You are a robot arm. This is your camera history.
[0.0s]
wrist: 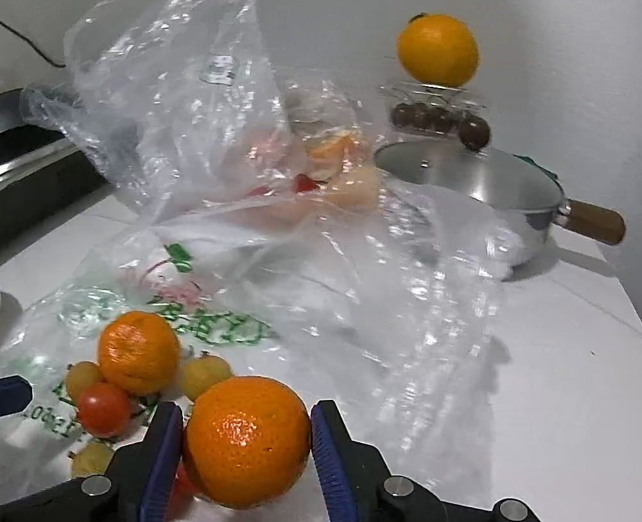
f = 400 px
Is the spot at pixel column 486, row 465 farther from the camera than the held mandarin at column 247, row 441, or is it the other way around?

the spot at pixel column 486, row 465

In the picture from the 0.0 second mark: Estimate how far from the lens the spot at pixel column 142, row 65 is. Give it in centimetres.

29.7 cm

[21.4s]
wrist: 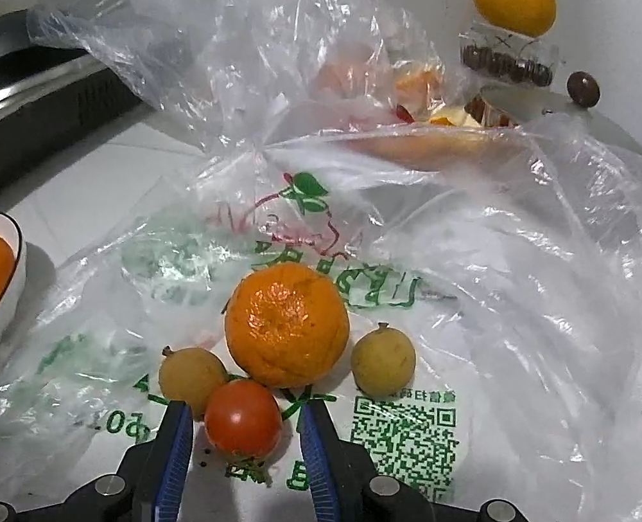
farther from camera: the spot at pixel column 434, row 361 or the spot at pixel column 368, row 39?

the spot at pixel column 368, row 39

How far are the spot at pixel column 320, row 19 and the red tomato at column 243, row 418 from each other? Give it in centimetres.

26.7 cm

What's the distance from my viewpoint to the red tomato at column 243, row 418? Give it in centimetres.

11.0 cm

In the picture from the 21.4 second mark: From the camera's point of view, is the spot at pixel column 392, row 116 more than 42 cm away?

no

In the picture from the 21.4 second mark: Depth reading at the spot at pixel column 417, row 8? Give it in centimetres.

44.6 cm

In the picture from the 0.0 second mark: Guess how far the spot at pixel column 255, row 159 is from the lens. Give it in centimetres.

33.0 cm

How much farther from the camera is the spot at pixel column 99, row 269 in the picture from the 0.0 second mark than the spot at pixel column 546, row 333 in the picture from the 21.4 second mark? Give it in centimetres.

10.5 cm

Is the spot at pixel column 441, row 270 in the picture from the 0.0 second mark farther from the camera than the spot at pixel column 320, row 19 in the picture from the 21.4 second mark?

no

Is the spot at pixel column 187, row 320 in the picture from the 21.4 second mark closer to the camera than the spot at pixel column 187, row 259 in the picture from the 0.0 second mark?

yes

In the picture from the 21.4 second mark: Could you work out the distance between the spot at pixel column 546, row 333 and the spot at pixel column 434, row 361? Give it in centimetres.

5.2 cm

